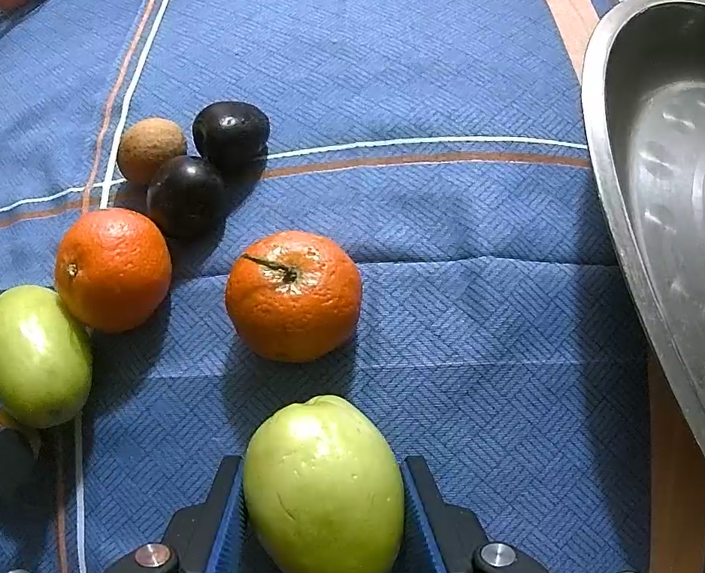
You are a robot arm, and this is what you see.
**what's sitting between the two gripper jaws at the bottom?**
a green fruit

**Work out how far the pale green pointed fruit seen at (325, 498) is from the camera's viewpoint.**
Estimated at 89 millimetres.

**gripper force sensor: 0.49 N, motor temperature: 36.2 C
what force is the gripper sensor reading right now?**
the gripper force sensor reads 0.49 N.

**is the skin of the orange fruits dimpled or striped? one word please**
dimpled

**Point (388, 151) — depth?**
155 millimetres, roughly.

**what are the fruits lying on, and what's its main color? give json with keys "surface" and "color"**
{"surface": "tablecloth", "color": "blue"}

